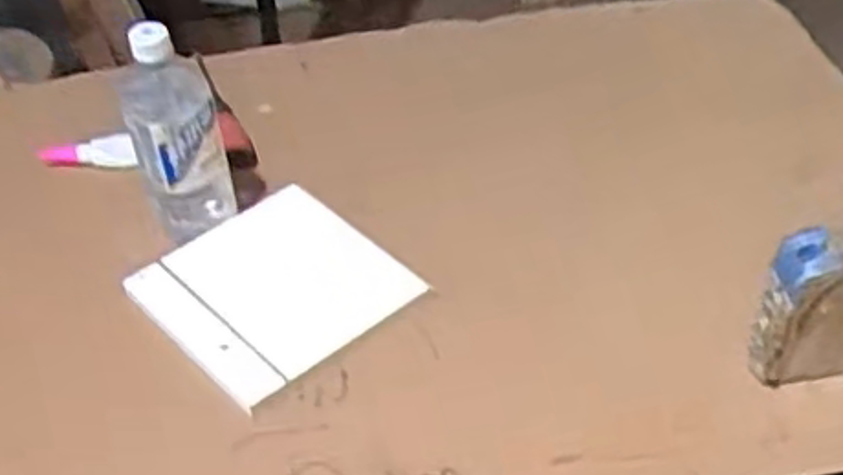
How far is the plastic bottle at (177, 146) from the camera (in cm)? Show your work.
Edges: (140, 21), (209, 230)
Actual span ≈ 18.6 cm
Span in pixels = √((209 − 140)² + (230 − 21)²) = 220 px
Focal length ≈ 1070 px
Depth = focal length × actual span / span in pixels = 1070 × 18.6 / 220 = 90.5 cm
